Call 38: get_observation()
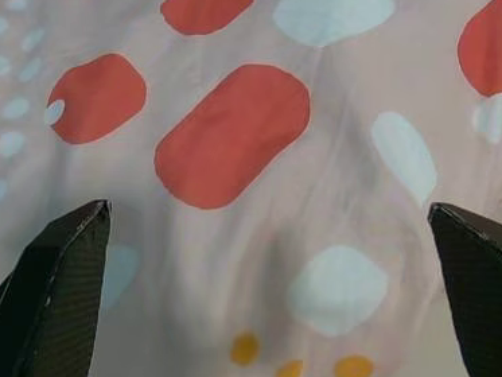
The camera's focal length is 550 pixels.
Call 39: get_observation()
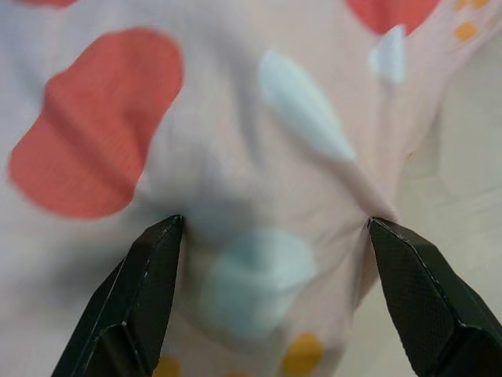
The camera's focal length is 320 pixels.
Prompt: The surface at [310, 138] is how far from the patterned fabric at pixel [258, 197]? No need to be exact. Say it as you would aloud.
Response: Two centimetres

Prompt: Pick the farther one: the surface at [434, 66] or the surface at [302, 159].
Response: The surface at [434, 66]

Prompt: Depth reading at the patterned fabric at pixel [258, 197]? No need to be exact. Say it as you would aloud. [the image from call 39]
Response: Nine centimetres

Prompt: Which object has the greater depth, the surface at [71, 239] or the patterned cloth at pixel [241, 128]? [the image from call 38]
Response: The patterned cloth at pixel [241, 128]

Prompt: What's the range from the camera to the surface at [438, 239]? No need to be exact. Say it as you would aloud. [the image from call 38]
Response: Twelve centimetres

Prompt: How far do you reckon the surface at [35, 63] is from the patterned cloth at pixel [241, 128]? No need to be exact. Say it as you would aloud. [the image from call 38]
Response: Eleven centimetres

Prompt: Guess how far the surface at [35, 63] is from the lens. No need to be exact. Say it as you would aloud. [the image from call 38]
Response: Twenty-five centimetres

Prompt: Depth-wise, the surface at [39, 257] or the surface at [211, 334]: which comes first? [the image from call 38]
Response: The surface at [39, 257]

